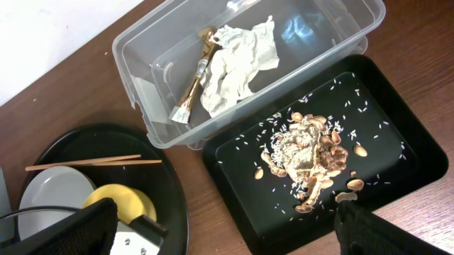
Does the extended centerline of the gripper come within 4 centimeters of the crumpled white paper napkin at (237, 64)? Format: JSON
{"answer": true}
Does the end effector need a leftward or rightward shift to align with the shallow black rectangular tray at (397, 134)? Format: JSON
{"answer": "right"}
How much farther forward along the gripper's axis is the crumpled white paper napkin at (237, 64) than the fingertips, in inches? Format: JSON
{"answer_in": 11.4}
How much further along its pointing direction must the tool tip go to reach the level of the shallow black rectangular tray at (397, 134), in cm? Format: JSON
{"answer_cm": 21.5}
